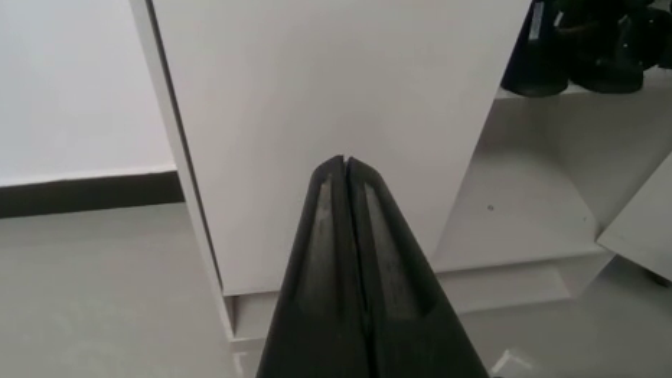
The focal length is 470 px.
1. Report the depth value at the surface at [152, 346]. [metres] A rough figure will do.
~0.55 metres
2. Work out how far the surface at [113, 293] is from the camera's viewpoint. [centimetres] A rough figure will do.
~58 centimetres
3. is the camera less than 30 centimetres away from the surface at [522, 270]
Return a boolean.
False
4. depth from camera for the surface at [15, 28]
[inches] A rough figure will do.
~18 inches
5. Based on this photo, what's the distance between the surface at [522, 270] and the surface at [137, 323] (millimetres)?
~498 millimetres
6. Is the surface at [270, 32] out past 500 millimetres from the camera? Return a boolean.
False
